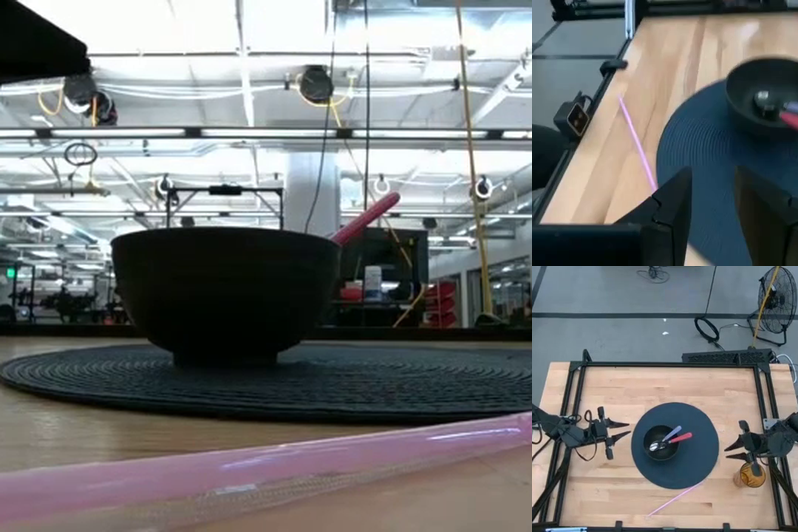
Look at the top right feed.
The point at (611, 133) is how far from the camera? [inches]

16.7 inches

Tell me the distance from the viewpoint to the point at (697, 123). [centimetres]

40.4 centimetres

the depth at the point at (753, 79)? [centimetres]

38.6 centimetres

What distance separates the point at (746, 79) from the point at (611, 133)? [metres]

0.245 metres

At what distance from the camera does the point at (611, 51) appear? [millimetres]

2222 millimetres

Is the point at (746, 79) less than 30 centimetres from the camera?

no

